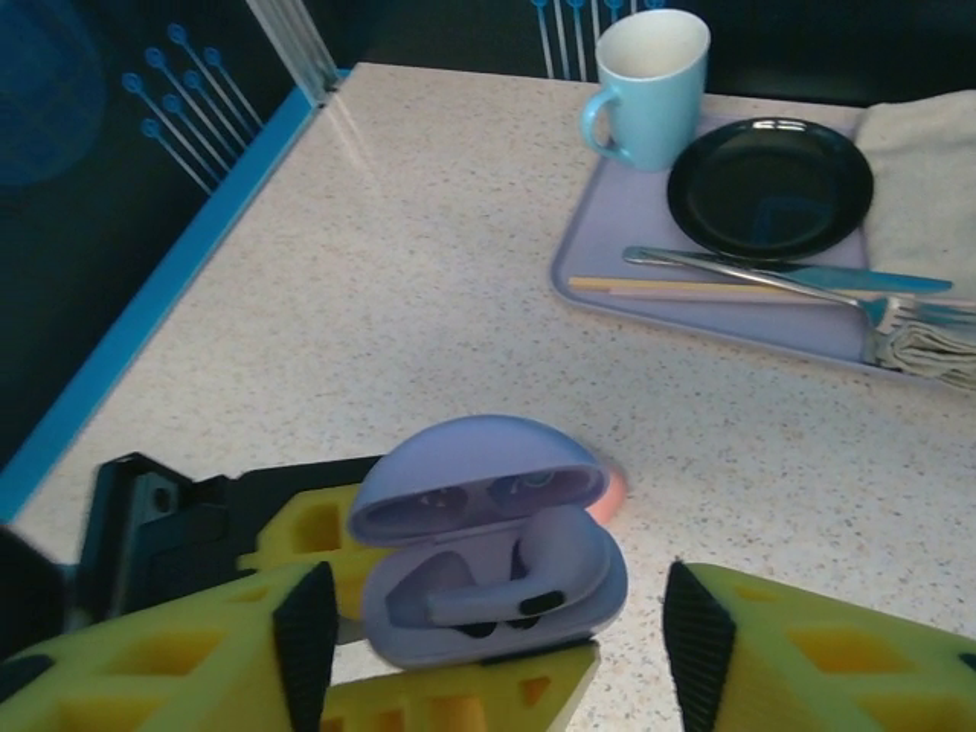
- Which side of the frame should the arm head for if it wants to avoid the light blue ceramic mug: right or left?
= left
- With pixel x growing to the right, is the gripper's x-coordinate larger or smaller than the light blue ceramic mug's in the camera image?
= smaller
